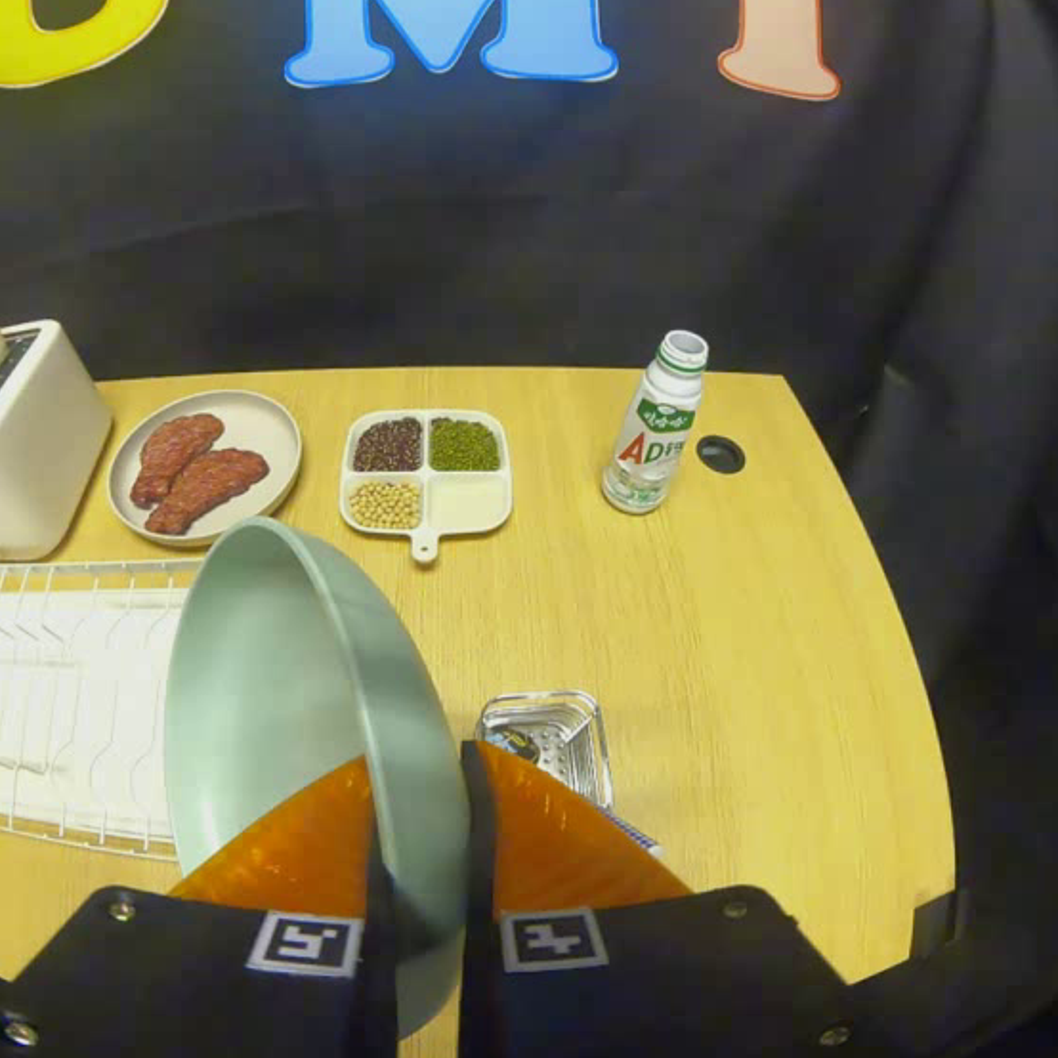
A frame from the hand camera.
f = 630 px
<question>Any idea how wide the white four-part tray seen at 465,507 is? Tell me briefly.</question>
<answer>Something like 15.7 centimetres.</answer>
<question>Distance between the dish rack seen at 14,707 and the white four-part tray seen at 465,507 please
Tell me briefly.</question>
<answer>About 44.9 centimetres.</answer>
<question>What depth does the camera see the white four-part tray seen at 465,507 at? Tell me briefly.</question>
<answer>56.0 centimetres.</answer>
